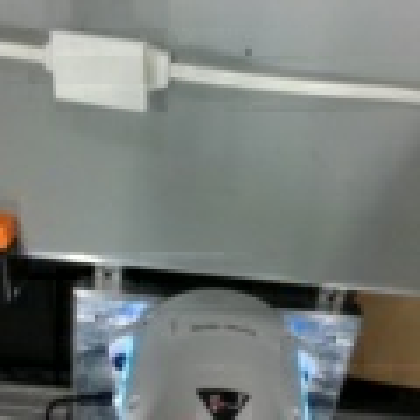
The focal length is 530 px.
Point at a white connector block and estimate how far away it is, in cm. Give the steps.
Pixel: (113, 75)
Edge pixels: (51, 65), (165, 79)
Size in pixels = sqrt((165 - 51)^2 + (79 - 65)^2) = 115 px
Actual size: about 5.1 cm
Depth = focal length * actual size / size in pixels = 530 * 5.1 / 115 = 23.5 cm
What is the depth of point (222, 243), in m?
0.309
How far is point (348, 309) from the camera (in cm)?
48.4
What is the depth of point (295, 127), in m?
0.277
